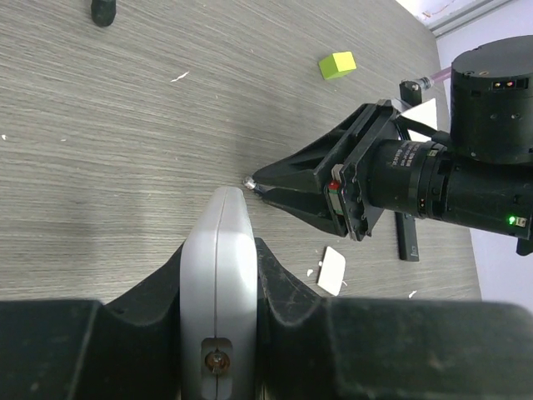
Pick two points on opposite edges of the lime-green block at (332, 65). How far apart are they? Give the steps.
Physical size ≈ 5.1 cm
Endpoints: (320, 70), (354, 59)
Apparent size = √((354 - 320)² + (70 - 59)²) = 36 px
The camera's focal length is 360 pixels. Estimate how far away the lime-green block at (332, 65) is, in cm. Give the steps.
Distance from the camera = focal length × physical size / apparent size = 360 × 5.1 / 36 = 51.0 cm
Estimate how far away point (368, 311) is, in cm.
3.4
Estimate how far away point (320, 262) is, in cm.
40.6
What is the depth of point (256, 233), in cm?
35.4
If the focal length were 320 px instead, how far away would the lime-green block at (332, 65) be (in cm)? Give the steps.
Distance from the camera = focal length × physical size / apparent size = 320 × 5.1 / 36 = 45.3 cm
